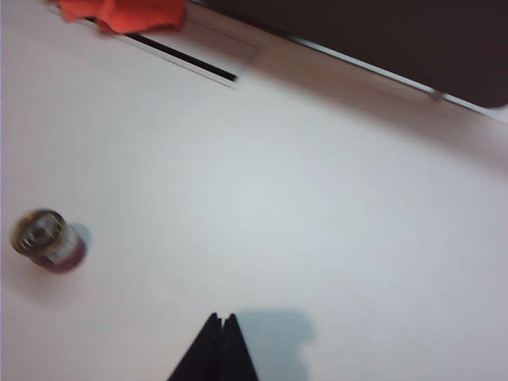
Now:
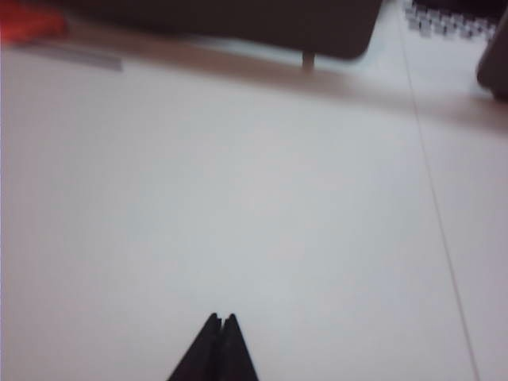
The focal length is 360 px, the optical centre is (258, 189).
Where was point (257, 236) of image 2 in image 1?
[343, 327]
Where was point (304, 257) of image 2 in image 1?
[384, 363]
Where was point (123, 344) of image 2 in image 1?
out of view
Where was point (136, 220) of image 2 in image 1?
[236, 285]
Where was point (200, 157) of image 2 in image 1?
[300, 215]
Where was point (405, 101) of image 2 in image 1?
out of view
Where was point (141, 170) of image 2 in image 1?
[244, 223]
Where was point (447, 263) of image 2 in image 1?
out of view
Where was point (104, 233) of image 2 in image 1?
[208, 296]
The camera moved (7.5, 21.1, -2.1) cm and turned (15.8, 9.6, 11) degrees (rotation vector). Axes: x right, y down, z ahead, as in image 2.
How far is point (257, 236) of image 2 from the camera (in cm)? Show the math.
Same point in image 1: (343, 327)
Lens distortion: small
With the camera's turn undone = (343, 327) rotated by (-15.8, -9.6, -11) degrees = (327, 433)
Shift in y = 433 - 236 = 197 px
Pixels from centre = 433 - 189 = 244 px
Depth = (focal length · move down - pixels from centre · move ahead) / shift = (360 · 21.1 - 244 · (-2.1)) / 197 = (7596 - (-512.4)) / 197 = 8108.4 / 197 = 41.2 cm
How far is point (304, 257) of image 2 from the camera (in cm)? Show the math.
Same point in image 1: (384, 363)
Lens distortion: small
With the camera's turn undone = (384, 363) rotated by (-15.8, -9.6, -11) degrees = (380, 465)
Shift in y = 465 - 257 = 208 px
Pixels from centre = 465 - 189 = 276 px
Depth = (focal length · move down - pixels from centre · move ahead) / shift = (360 · 21.1 - 276 · (-2.1)) / 208 = (7596 - (-579.6)) / 208 = 8175.6 / 208 = 39.3 cm
